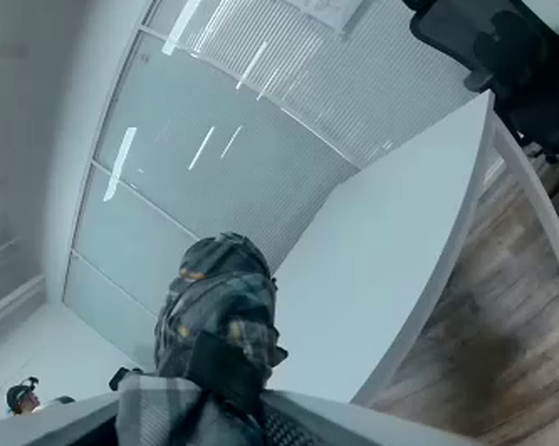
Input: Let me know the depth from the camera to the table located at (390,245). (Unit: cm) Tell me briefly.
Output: About 69 cm from the camera.
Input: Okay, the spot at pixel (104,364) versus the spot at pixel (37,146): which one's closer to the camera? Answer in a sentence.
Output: The spot at pixel (37,146) is closest.
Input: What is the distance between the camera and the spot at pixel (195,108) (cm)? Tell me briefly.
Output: 151 cm, roughly.
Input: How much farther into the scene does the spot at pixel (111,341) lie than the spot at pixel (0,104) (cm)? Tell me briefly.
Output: Something like 101 cm.
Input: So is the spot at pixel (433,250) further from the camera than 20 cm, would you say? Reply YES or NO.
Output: YES.
